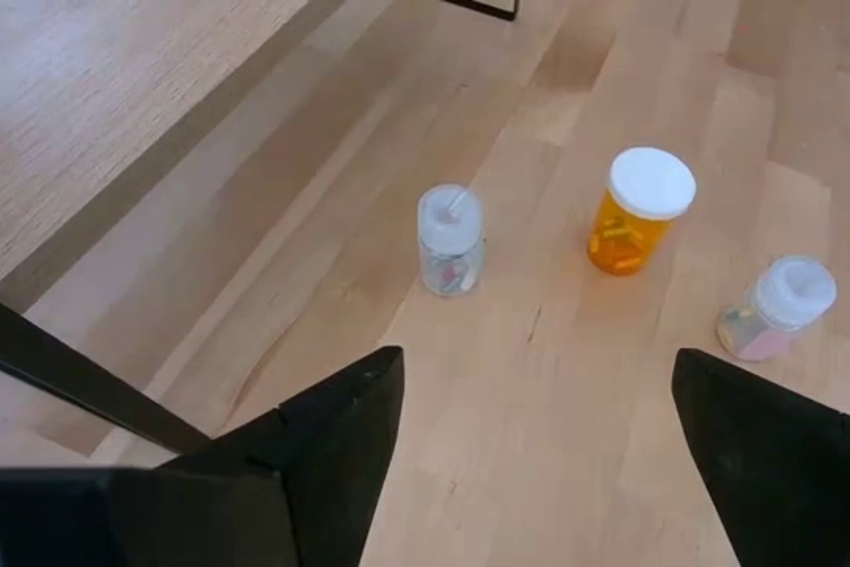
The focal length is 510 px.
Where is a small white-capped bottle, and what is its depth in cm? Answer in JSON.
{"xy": [792, 293], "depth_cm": 24.9}
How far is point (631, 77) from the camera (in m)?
0.419
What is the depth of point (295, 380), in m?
0.269
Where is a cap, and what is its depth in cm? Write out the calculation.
Pixel: (652, 181)
Opposite edges: (609, 184), (694, 184)
Apparent size = 694 - 609 = 85 px
Real size ≈ 4.5 cm
Depth = focal length × real size / apparent size = 510 × 4.5 / 85 = 27.0 cm
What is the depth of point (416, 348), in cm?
28.3
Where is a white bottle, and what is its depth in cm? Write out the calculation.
Pixel: (449, 211)
Opposite edges: (419, 241), (481, 238)
Apparent size = √((481 - 419)² + (241 - 238)²) = 62 px
Real size ≈ 3.1 cm
Depth = focal length × real size / apparent size = 510 × 3.1 / 62 = 25.5 cm
